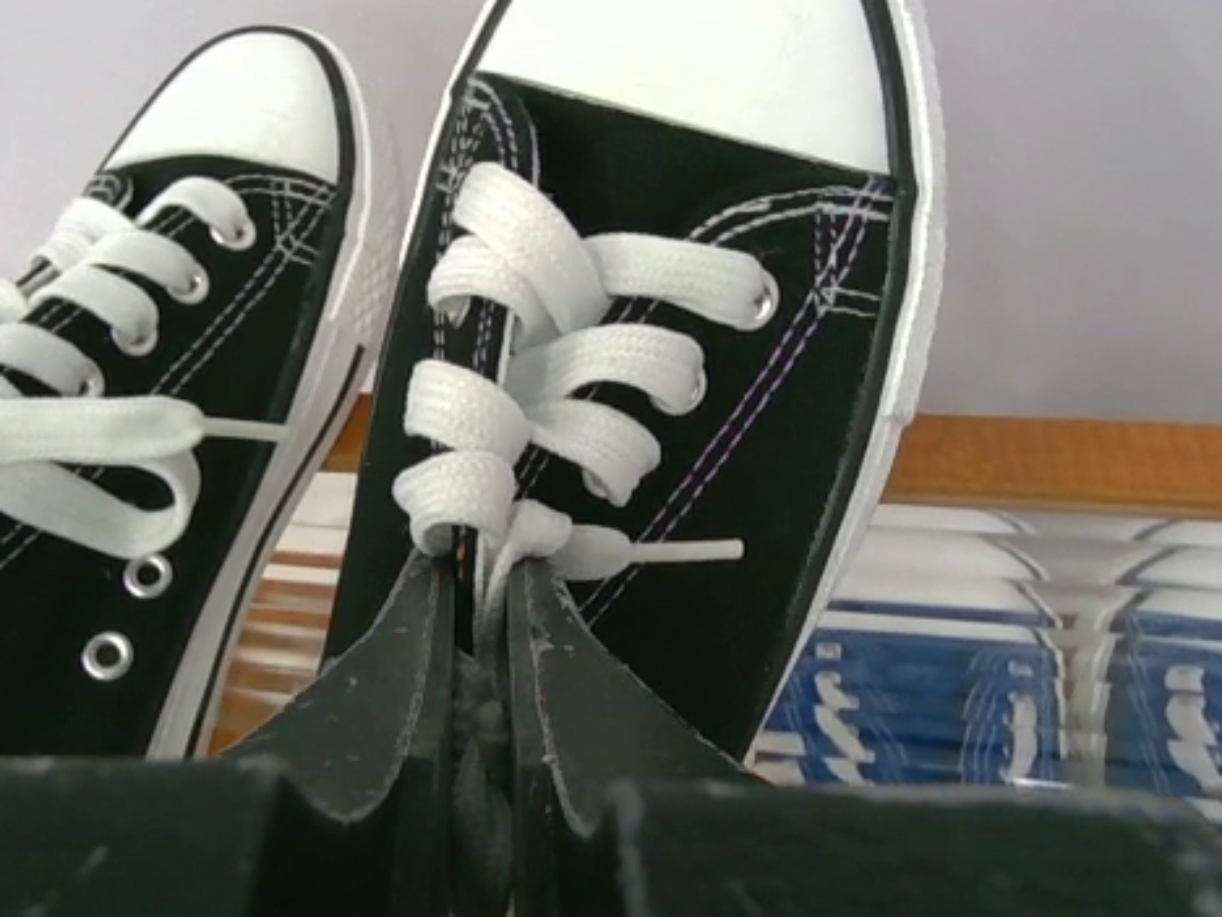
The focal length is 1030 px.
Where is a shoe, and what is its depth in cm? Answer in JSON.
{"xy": [656, 356], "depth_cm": 14.7}
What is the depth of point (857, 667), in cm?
28.8
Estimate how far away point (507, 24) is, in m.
0.164
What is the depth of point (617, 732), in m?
0.082
